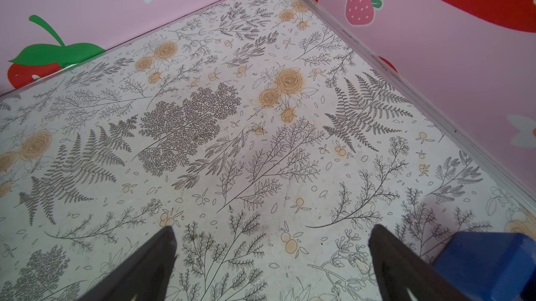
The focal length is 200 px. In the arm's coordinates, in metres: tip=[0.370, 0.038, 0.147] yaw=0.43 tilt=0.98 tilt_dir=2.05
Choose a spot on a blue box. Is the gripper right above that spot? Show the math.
Blue box: pixel (500, 264)
Going straight down, the gripper lands at: (280, 240)
Gap right in the image ≈ 0.159 m
Gap up in the image ≈ -0.017 m
Image right, in the arm's axes = (cos(yaw), sin(yaw)) = (cos(0.43), sin(0.43)) = (0.909, 0.417)
Image up, in the arm's axes = (-sin(yaw), cos(yaw)) = (-0.417, 0.909)
Move = gap right * image right + gap up * image up = 0.159 * (0.909, 0.417) + (-0.017) * (-0.417, 0.909) = (0.152, 0.051) m
Target = tip + move = (0.370, 0.038) + (0.152, 0.051) = (0.522, 0.089) m
Distance to move = sqrt(0.152^2 + 0.051^2) = 0.160 m
Lined up (within 0.02 m)? 0.160 >= 0.02, so no
